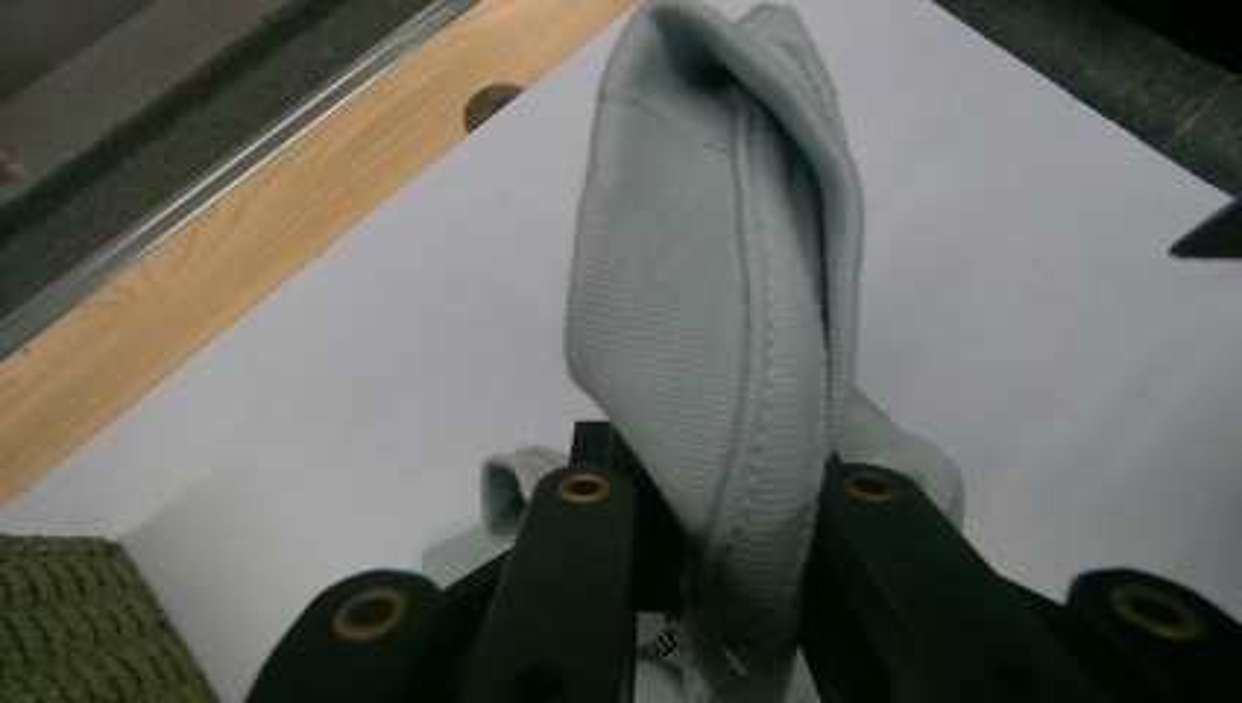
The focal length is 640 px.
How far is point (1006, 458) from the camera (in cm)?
32.3
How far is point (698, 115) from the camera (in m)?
0.084
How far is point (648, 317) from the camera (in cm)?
8.1
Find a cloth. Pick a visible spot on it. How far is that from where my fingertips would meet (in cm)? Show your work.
Where the fingertips would meet: at (675, 394), depth ≈ 11.4 cm
Cloth: at (713, 282), depth ≈ 8.0 cm
Ahead = object depth - fingertip depth = 8.0 - 11.4 = -3.4 cm
Right of the fingertips ≈ 0.2 cm
Down from the fingertips ≈ -1.6 cm
Straight-line distance = √(ahead² + right² + down²) = √((-3.4)² + 0.2² + (-1.6)²) = 3.8 cm
